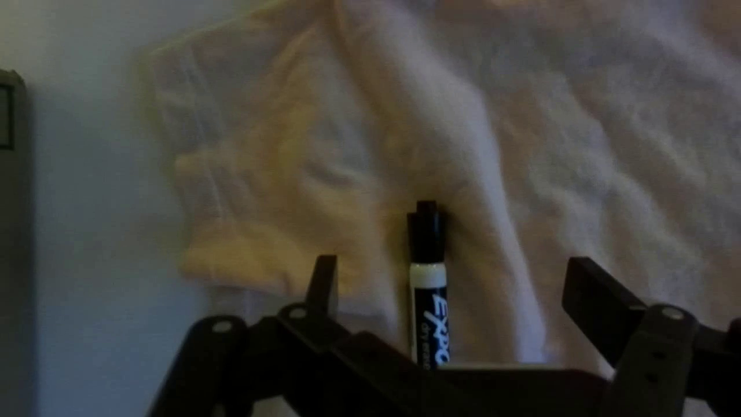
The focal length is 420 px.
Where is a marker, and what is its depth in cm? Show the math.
Location: (428, 290)
Endpoints: (409, 285), (447, 284)
Size in pixels = √((447 − 409)² + (285 − 284)²) = 38 px
Physical size ≈ 1.8 cm
Depth = focal length × physical size ÷ size in pixels = 420 × 1.8 ÷ 38 = 19.9 cm
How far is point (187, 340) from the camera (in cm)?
10.2
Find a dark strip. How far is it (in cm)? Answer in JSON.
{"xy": [17, 243], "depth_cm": 25.8}
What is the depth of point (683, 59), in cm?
17.6
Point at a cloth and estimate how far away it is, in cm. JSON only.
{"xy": [463, 145], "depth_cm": 19.5}
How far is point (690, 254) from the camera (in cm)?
18.0
